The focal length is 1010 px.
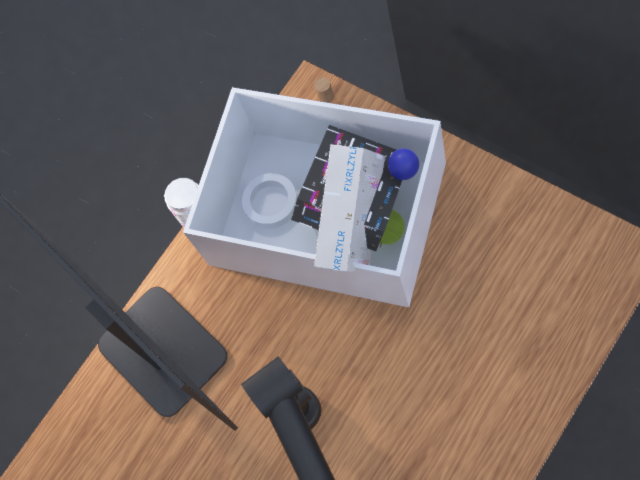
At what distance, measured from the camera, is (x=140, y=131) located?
285.9cm

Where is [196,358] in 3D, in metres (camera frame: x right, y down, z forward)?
(-0.230, 0.221, 1.884)

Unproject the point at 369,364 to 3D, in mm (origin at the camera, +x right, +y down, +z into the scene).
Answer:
(90, 226, 1832)

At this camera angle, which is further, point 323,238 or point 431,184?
point 431,184

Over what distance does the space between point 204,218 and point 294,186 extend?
0.213 m

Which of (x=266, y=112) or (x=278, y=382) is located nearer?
(x=278, y=382)

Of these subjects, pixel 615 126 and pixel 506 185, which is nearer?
pixel 506 185

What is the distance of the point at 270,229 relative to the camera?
1.963m

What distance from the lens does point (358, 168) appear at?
167.8 centimetres

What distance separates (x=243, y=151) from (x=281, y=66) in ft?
2.998

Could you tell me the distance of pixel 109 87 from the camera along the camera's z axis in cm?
293.3

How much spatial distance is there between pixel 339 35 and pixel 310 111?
1.037 meters

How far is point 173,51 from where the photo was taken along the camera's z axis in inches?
115.79

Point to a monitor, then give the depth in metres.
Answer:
[159,326], 1.921 metres

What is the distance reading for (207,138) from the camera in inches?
110.72

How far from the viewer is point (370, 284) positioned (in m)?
1.791

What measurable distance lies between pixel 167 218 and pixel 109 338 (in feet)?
2.782

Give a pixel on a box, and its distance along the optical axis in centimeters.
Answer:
(347, 207), 168.3 centimeters

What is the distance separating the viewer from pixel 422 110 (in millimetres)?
2728
